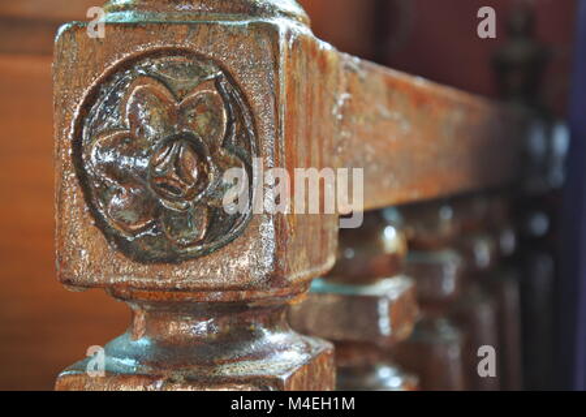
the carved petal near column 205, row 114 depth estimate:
0.462 metres
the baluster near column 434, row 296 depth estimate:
0.799 metres
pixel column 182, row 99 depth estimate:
0.463 metres
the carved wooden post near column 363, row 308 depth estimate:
0.627 metres
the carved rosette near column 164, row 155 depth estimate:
0.463 metres
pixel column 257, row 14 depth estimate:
0.473 metres
